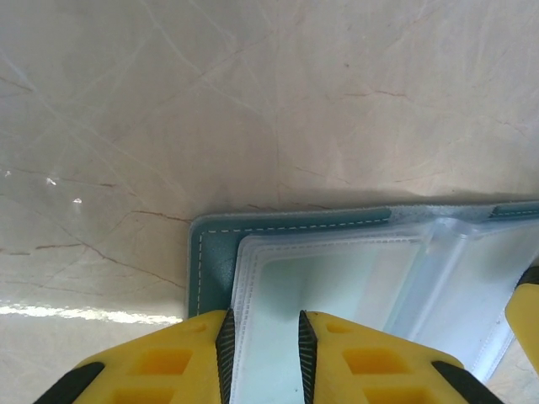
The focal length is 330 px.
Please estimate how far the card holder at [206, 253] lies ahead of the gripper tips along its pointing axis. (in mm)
6 mm
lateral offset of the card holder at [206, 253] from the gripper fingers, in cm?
1.6 cm left
